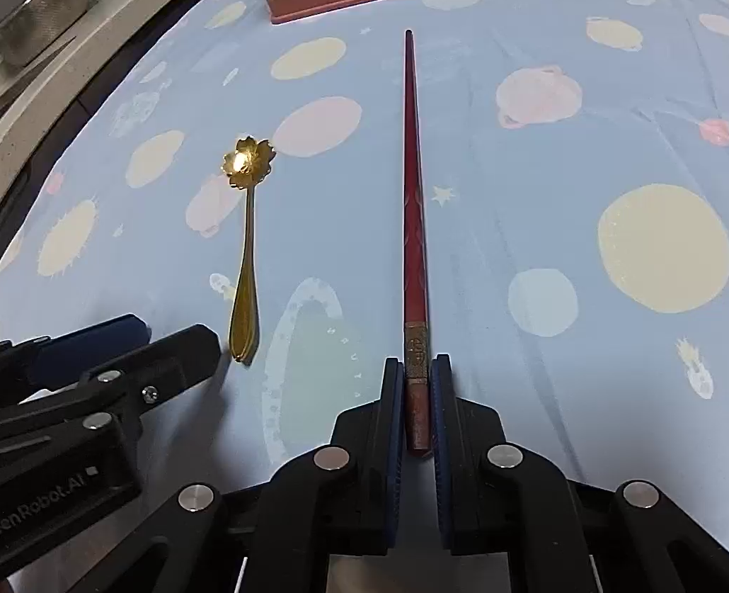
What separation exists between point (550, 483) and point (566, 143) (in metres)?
0.14

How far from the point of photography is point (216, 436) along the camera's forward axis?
14.5cm

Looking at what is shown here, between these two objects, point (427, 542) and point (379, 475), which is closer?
point (379, 475)

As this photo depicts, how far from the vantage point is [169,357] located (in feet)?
0.42

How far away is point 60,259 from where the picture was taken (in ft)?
0.79

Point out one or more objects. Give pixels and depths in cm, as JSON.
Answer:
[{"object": "blue planet-print cloth", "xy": [664, 84], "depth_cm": 15.8}, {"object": "red chopstick", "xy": [412, 212], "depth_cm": 15.8}, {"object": "gold flower spoon", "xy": [245, 241], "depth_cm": 18.7}]

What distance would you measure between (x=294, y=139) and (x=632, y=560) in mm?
216

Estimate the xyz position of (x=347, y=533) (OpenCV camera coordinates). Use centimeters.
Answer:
(-0.4, 4.0, 6.7)

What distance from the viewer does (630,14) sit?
0.19 m

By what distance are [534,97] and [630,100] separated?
47mm

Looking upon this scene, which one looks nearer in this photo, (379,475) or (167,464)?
(379,475)

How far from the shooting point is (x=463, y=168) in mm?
168

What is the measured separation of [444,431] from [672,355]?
7.9 cm

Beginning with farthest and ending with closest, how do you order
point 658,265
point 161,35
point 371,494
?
point 161,35 → point 658,265 → point 371,494

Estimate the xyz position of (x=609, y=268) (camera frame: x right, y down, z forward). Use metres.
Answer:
(0.080, -0.008, 0.129)

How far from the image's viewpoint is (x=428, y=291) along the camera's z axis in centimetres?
14.6

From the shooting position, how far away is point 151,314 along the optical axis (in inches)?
7.28

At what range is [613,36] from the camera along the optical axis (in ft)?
0.61
